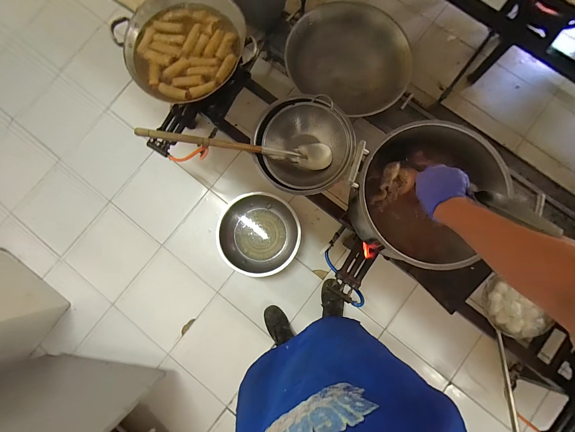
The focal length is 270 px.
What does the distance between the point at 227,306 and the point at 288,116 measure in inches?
37.25

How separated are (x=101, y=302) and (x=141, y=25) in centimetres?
123.7

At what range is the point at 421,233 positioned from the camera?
2.779ft

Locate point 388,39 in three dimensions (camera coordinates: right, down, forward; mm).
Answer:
(475, -832, 1262)

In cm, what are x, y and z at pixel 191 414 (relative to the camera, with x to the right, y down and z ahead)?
(-45.9, 94.8, 127.6)

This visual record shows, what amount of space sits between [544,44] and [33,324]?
2.583 meters

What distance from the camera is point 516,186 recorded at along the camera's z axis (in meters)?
1.379

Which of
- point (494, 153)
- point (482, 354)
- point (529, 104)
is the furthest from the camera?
point (529, 104)

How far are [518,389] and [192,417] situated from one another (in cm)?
143.4

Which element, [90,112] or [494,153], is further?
[90,112]

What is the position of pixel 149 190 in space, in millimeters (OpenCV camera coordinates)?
(-730, -136, 1411)

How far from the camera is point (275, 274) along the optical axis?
1.362m

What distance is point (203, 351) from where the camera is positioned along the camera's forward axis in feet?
4.319

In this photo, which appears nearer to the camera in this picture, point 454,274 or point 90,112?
point 454,274

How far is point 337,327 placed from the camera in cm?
73.7

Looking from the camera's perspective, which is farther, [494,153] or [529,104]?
[529,104]

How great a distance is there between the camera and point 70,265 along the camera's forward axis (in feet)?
4.379

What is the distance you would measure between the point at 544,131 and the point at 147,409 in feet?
7.954

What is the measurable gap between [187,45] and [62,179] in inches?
41.13

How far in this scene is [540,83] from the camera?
137.9cm

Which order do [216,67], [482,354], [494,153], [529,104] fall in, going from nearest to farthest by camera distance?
[494,153], [216,67], [482,354], [529,104]

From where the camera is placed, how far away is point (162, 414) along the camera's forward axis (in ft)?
3.965

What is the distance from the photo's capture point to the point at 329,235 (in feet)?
4.430
